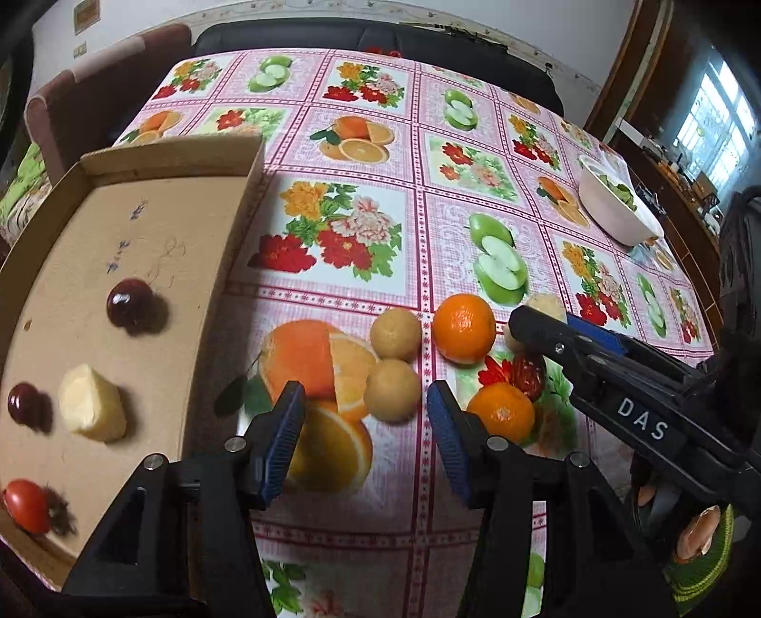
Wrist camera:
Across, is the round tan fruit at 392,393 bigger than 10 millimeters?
Yes
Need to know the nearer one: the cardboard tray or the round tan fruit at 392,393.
The round tan fruit
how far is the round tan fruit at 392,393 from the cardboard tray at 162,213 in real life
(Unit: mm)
Approximately 200 millimeters
